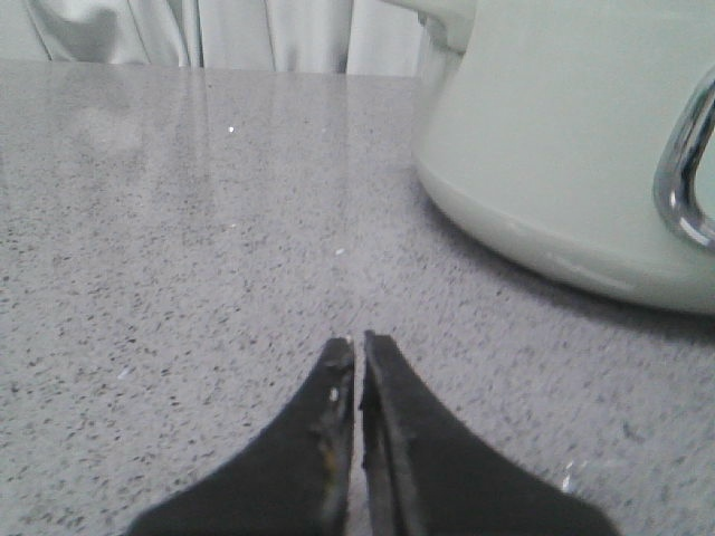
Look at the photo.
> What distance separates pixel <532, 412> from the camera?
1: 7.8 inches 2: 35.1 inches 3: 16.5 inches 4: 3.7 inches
1
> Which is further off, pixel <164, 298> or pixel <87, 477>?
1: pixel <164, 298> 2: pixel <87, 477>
1
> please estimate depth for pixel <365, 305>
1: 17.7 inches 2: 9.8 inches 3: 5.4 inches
2
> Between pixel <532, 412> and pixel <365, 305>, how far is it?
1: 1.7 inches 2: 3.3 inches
2
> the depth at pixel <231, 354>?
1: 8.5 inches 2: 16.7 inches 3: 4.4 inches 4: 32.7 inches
1
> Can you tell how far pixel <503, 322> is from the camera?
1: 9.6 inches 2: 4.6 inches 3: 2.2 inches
1
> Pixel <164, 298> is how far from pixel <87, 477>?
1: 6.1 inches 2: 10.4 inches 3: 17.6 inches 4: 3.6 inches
4
